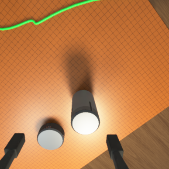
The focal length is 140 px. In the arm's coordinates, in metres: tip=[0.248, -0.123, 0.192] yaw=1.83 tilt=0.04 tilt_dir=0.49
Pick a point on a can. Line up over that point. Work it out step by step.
Can: at (84, 113)
Where the gripper would land: (72, 69)
Error right in the image ≈ 0.028 m
Error up in the image ≈ -0.067 m
Image right, in the arm's axes = (cos(yaw), sin(yaw)) = (cos(1.83), sin(1.83)) = (-0.256, 0.967)
Image up, in the arm's axes = (-sin(yaw), cos(yaw)) = (-0.967, -0.256)
Move = error right * image right + error up * image up = 0.028 * (-0.256, 0.967) + (-0.067) * (-0.967, -0.256) = (0.058, 0.044) m
Goal = tip + move = (0.248, -0.123) + (0.058, 0.044) = (0.306, -0.079) m
Distance to move = sqrt(0.058^2 + 0.044^2) = 0.073 m
Lined up before the move (within 0.02 m)? 0.073 >= 0.02, so no
